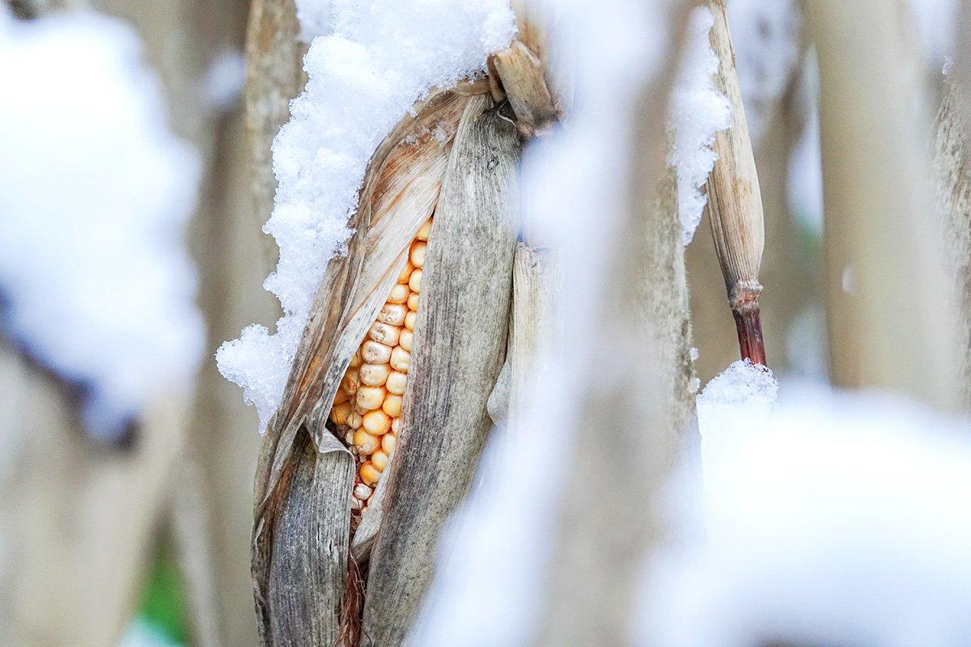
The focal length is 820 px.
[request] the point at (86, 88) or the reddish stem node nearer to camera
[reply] The reddish stem node
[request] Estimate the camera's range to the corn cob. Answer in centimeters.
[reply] About 24.4 centimeters
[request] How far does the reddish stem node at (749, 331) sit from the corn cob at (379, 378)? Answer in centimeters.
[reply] About 12.4 centimeters
